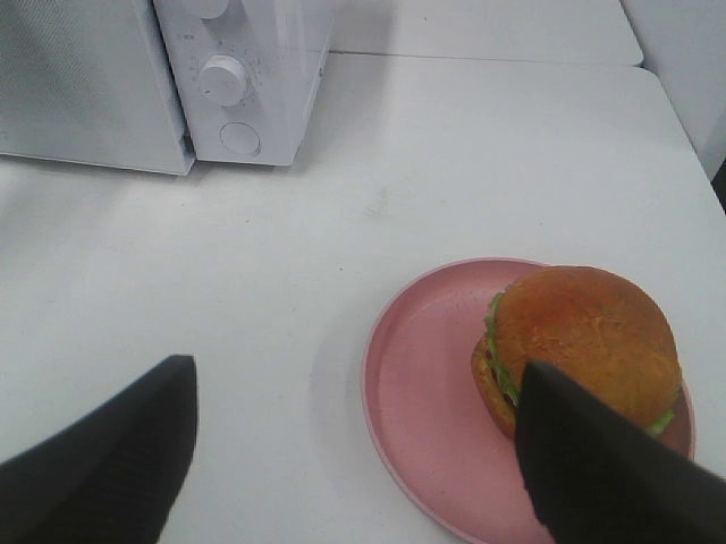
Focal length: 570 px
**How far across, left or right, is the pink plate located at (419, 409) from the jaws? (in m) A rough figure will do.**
right by 0.04 metres

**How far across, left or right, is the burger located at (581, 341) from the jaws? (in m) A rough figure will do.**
right by 0.12 metres

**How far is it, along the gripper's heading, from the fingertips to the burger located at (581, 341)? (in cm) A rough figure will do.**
around 15 centimetres

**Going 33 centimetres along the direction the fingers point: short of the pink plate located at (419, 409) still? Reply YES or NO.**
NO

